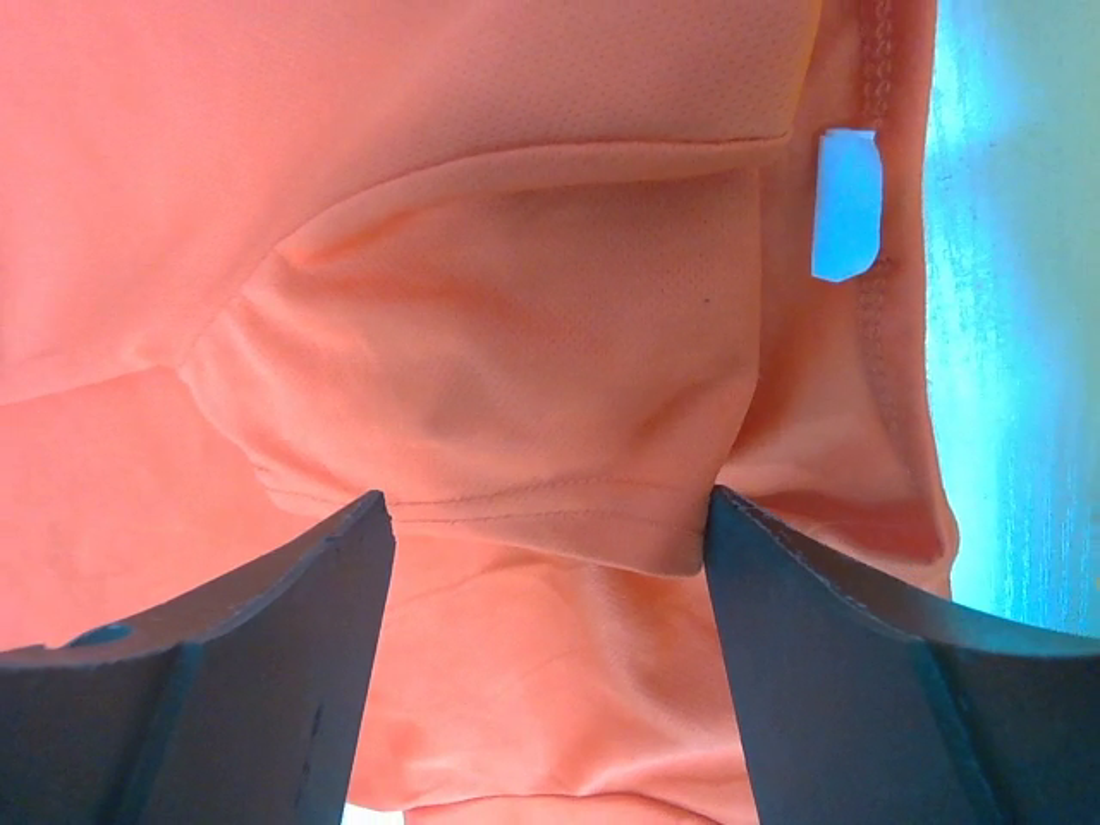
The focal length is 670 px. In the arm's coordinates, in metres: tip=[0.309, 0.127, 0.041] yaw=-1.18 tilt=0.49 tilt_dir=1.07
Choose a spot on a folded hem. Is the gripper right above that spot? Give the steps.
Folded hem: pixel (514, 514)
Spot straight below the gripper: (559, 478)
Error right in the image ≈ -0.010 m
Error up in the image ≈ -0.011 m
Image right, in the arm's axes = (cos(yaw), sin(yaw)) = (cos(-1.18), sin(-1.18)) = (0.381, -0.925)
Image up, in the arm's axes = (-sin(yaw), cos(yaw)) = (0.925, 0.381)
Move = error right × image right + error up × image up = -0.010 × (0.381, -0.925) + (-0.011) × (0.925, 0.381) = (-0.014, 0.005) m
Goal = tip + move = (0.309, 0.127) + (-0.014, 0.005) = (0.295, 0.132) m
Distance to move = √((-0.014)² + 0.005²) = 0.015 m
Lined up (within 0.02 m)? 0.015 < 0.02, so yes
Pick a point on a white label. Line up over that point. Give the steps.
White label: pixel (846, 203)
Spot straight below the gripper: (559, 478)
Error right in the image ≈ 0.051 m
Error up in the image ≈ 0.063 m
Image right, in the arm's axes = (cos(yaw), sin(yaw)) = (cos(-1.18), sin(-1.18)) = (0.381, -0.925)
Image up, in the arm's axes = (-sin(yaw), cos(yaw)) = (0.925, 0.381)
Move = error right × image right + error up × image up = 0.051 × (0.381, -0.925) + 0.063 × (0.925, 0.381) = (0.078, -0.023) m
Goal = tip + move = (0.309, 0.127) + (0.078, -0.023) = (0.387, 0.104) m
Distance to move = √(0.078² + (-0.023)²) = 0.081 m
Lined up before moving (within 0.02 m)? 0.081 ≥ 0.02, so no
